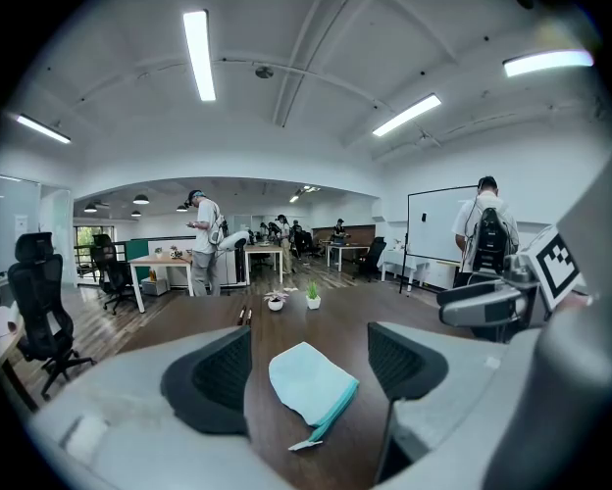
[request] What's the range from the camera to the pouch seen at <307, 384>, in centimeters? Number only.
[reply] 23.1
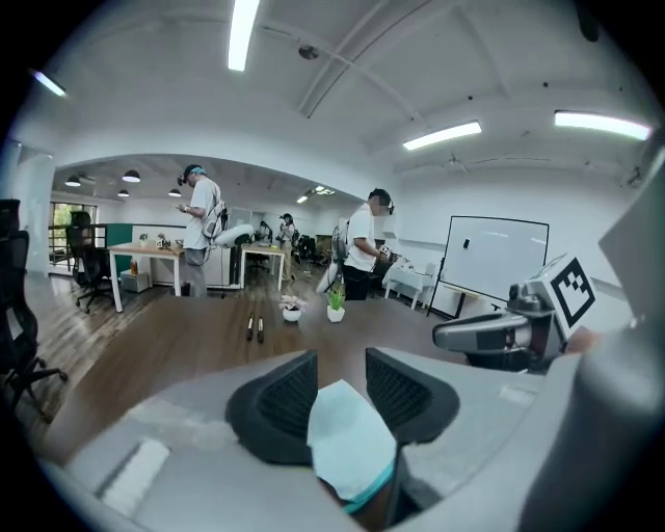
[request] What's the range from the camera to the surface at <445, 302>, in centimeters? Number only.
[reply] 263.8
